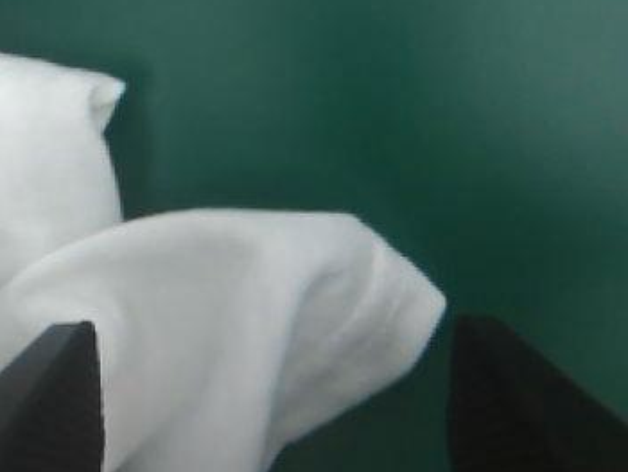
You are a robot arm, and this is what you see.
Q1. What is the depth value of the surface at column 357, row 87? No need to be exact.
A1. 6 inches.

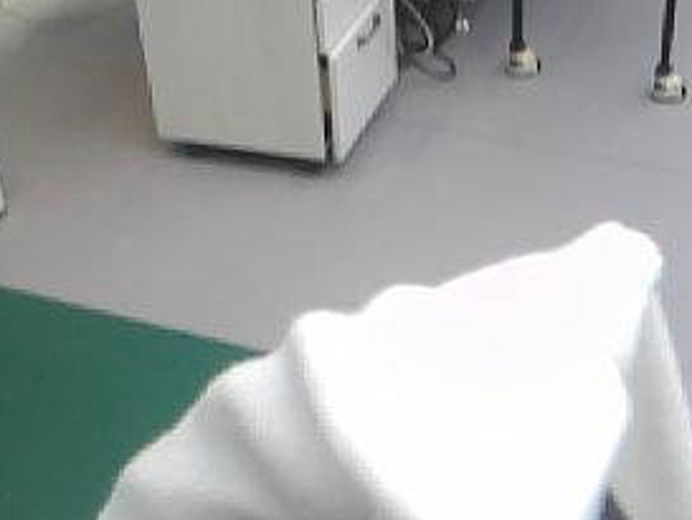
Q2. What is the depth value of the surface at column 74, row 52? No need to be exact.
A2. 122 inches.

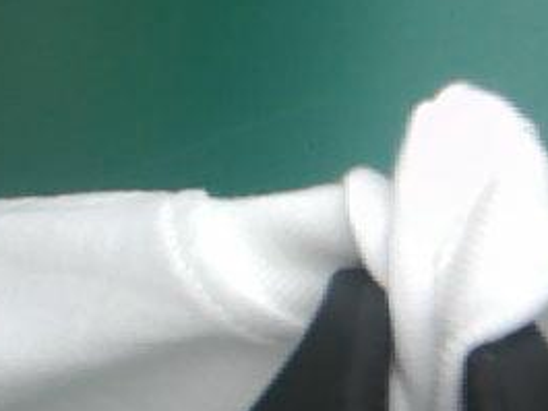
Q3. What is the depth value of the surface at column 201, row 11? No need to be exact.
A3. 18 inches.

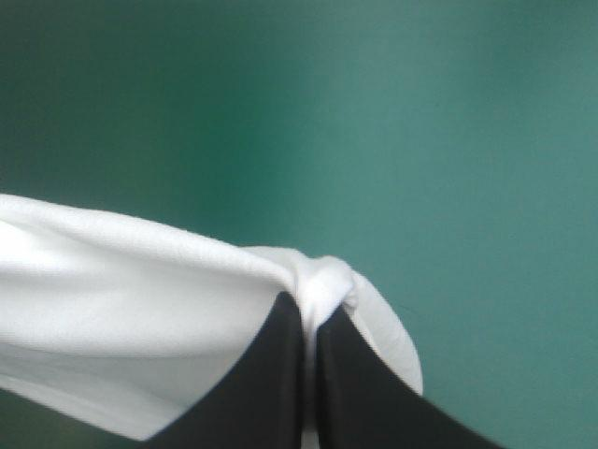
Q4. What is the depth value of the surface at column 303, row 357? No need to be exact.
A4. 4 inches.

